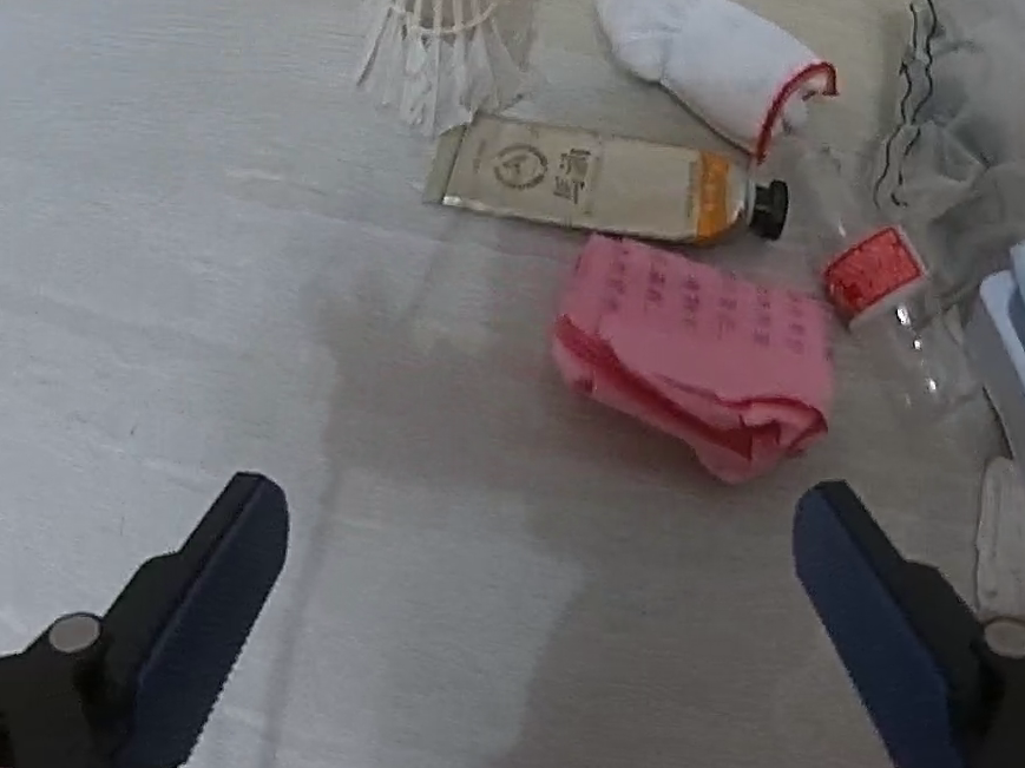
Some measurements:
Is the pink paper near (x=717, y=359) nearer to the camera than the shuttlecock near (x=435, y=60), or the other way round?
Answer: The pink paper.
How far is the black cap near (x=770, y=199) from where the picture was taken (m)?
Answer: ~0.220 metres.
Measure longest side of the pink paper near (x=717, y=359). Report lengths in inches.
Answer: ~3.1 inches.
